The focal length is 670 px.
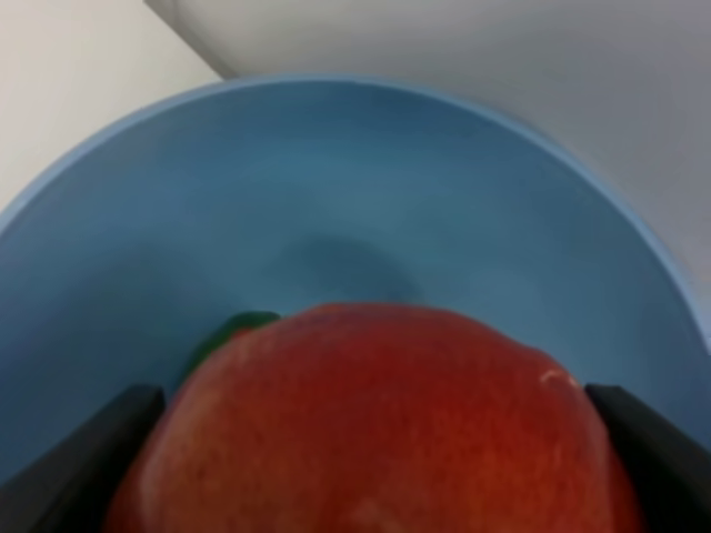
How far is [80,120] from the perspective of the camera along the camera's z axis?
27.4cm

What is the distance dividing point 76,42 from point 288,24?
0.090 meters

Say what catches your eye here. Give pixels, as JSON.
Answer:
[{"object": "lime", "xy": [230, 331]}, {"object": "red pomegranate", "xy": [379, 428]}]

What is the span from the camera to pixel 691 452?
0.309 feet

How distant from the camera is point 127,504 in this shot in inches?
3.61

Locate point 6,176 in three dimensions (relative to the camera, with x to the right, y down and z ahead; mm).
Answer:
(-133, -35, 258)

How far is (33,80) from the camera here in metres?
0.278

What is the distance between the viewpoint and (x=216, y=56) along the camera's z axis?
0.307m

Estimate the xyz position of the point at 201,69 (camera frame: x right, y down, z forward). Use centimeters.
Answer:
(-6.8, -8.6, 29.7)

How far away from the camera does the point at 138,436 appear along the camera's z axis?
0.103m

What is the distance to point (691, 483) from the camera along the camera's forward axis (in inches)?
3.42

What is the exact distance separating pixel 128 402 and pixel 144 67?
22.0cm

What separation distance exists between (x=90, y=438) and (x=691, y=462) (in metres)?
0.082

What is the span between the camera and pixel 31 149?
26.5 centimetres

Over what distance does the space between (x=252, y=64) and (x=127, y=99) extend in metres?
0.058
